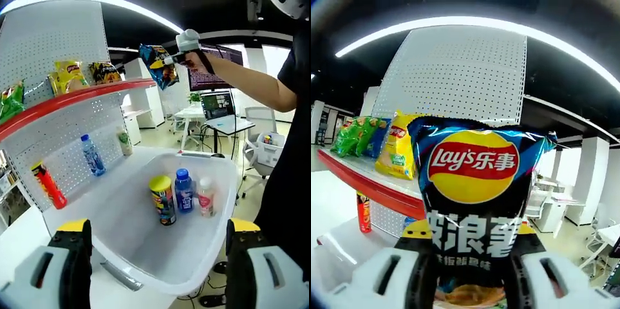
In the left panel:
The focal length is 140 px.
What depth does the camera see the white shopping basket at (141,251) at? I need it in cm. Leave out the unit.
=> 39.5
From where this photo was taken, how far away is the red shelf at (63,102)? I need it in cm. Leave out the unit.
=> 28.5
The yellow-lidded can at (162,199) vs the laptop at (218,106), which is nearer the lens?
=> yellow-lidded can
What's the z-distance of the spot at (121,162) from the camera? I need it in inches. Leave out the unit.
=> 28.2
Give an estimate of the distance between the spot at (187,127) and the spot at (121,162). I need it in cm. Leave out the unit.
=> 199.5
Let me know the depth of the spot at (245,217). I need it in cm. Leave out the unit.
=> 105.2
